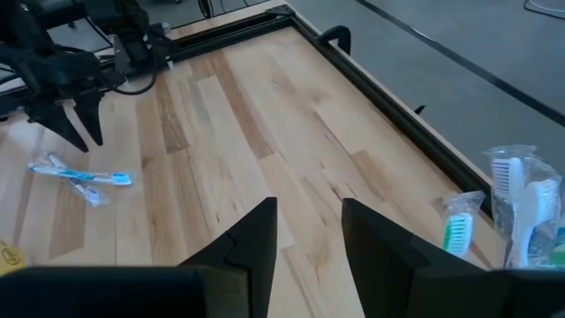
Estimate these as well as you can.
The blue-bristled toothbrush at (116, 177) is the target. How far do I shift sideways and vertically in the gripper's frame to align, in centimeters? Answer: 26.9 to the left, 12.6 down
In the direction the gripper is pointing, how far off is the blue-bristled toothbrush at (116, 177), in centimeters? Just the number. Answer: 30.8
